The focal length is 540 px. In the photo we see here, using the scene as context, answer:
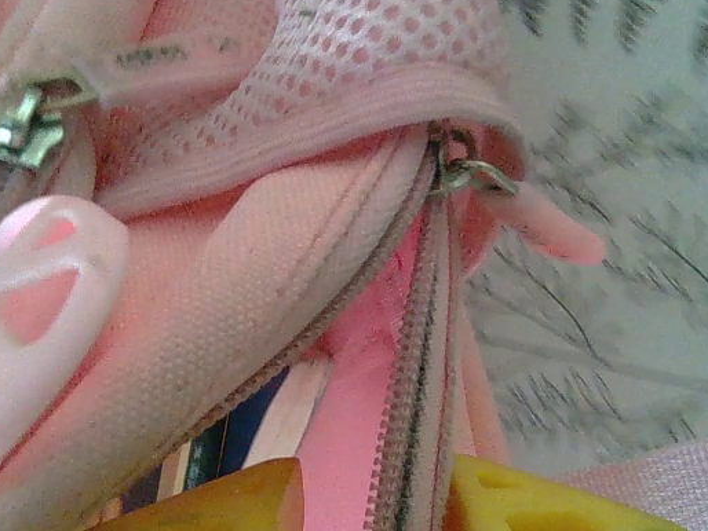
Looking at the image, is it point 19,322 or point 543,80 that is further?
point 543,80

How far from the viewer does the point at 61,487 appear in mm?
60

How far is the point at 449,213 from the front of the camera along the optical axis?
0.091m

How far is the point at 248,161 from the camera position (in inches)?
3.50

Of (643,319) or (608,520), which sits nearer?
(608,520)

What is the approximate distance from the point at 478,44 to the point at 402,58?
13 millimetres

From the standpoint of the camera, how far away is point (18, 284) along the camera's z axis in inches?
2.71

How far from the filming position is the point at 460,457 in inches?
3.34

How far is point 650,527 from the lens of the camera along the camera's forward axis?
0.064 metres

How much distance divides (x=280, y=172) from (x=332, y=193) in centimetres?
1.0

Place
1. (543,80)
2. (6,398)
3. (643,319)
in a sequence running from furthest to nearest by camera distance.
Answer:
1. (543,80)
2. (643,319)
3. (6,398)

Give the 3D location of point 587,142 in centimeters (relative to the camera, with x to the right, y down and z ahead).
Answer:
(6.1, -3.2, 13.9)

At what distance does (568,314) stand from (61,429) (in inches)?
4.60

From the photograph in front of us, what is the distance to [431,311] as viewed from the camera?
86mm

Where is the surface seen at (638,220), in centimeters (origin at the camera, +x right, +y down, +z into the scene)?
(7.0, -1.1, 13.0)

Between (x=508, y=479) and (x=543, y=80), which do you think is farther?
(x=543, y=80)

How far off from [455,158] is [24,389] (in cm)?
6.9

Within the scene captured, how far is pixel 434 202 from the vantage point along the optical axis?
8.9 cm

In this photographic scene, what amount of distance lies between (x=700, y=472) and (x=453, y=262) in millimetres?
81

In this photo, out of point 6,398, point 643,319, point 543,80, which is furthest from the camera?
point 543,80

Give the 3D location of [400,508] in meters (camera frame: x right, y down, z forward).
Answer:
(0.006, 0.034, 0.074)

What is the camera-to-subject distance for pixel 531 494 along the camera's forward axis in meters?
0.073

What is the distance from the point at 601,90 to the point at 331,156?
0.091m
